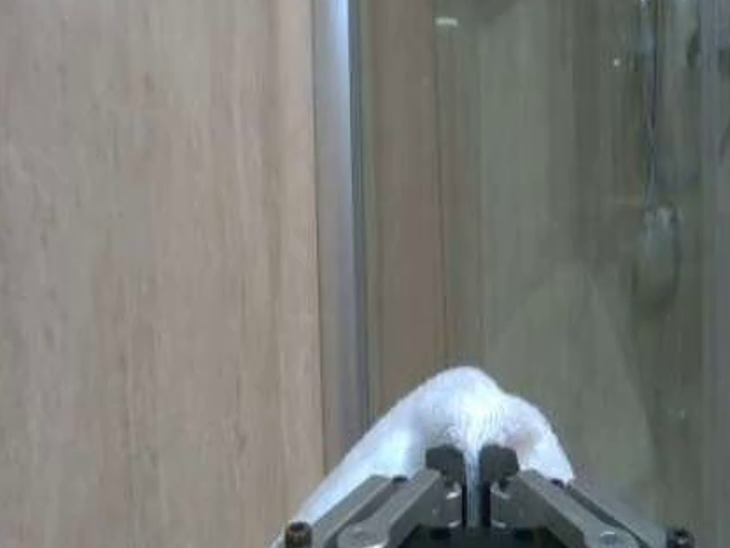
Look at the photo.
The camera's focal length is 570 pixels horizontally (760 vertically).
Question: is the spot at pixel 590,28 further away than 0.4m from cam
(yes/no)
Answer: Yes.

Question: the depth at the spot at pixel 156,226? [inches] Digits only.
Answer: 15.8

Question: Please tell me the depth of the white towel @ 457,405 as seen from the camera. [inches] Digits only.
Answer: 7.8

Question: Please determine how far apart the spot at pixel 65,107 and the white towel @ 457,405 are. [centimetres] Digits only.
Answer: 26.4

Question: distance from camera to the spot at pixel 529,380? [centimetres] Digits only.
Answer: 55.3

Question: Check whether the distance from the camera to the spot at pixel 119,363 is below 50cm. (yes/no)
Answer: Yes.

